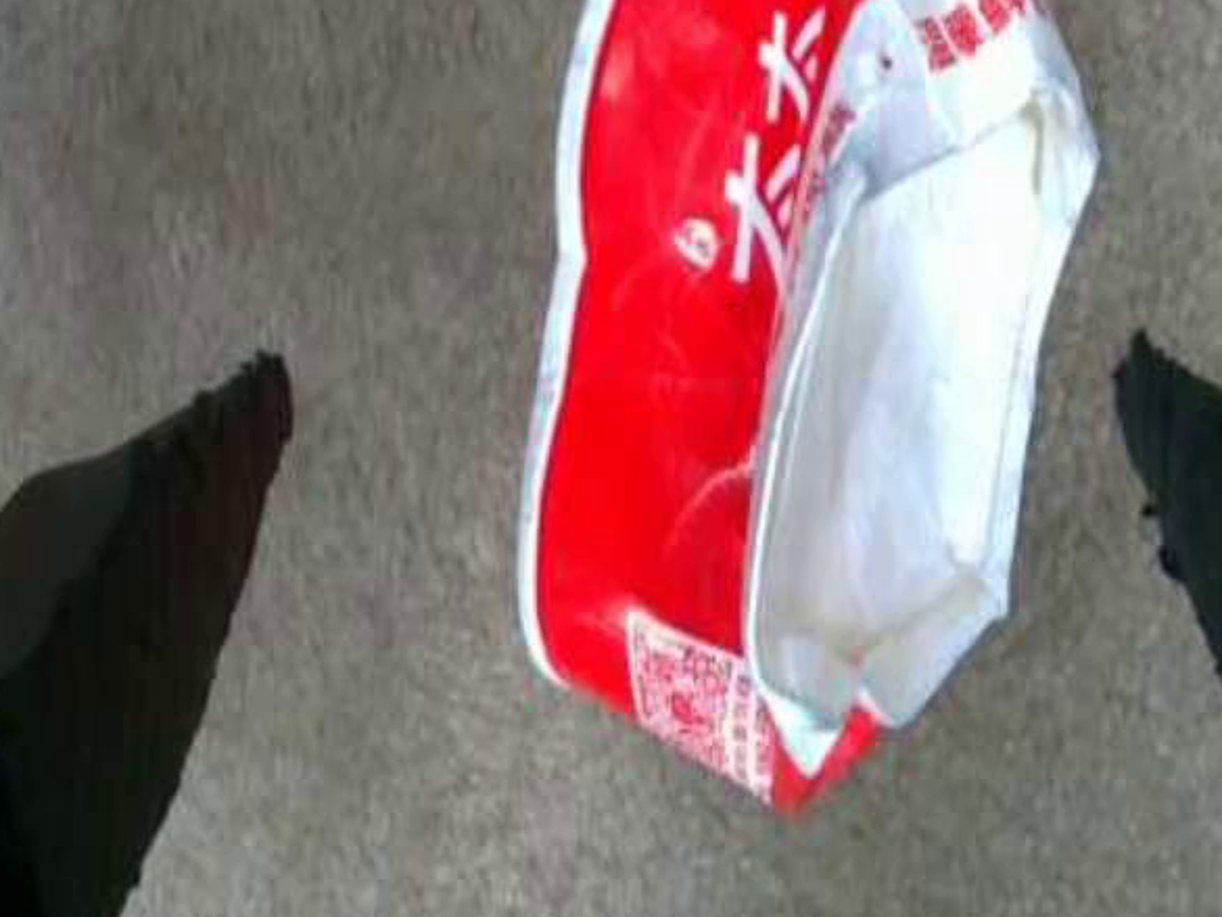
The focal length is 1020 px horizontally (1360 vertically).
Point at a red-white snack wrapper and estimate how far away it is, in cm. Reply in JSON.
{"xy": [830, 151], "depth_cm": 15.0}
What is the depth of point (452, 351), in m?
0.263
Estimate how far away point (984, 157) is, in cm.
18.5
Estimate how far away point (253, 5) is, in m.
0.275
